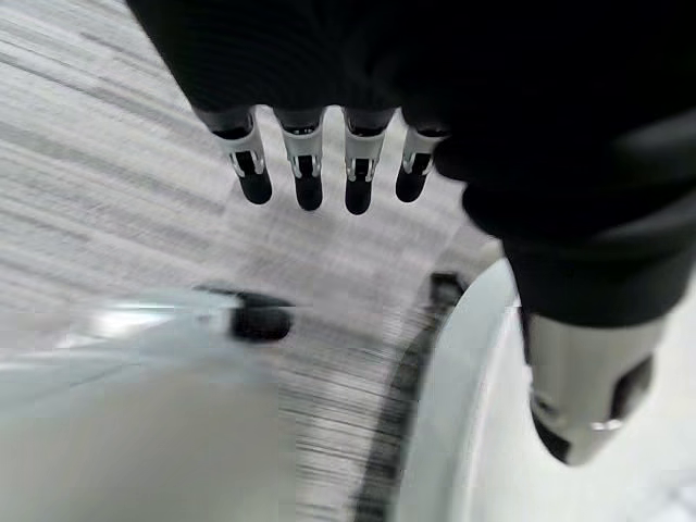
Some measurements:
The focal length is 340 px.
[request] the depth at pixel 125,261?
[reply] About 53.8 centimeters
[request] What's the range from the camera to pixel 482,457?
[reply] About 32.5 centimeters
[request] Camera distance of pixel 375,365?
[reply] About 62.4 centimeters
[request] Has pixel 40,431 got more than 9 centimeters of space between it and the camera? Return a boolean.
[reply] True
